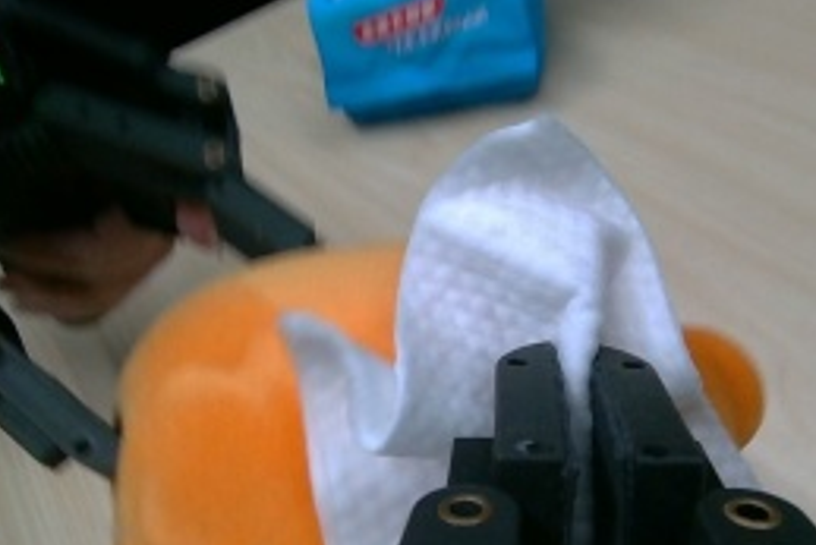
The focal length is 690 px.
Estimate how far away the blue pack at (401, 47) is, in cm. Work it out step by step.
Real size ≈ 11.0 cm
Edge pixels: (319, 47), (543, 47)
Size in pixels = 543 − 319 = 224 px
Depth = focal length × real size ÷ size in pixels = 690 × 11.0 ÷ 224 = 33.9 cm
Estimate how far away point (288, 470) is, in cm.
11.2
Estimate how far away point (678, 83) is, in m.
0.34
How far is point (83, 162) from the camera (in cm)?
17.4
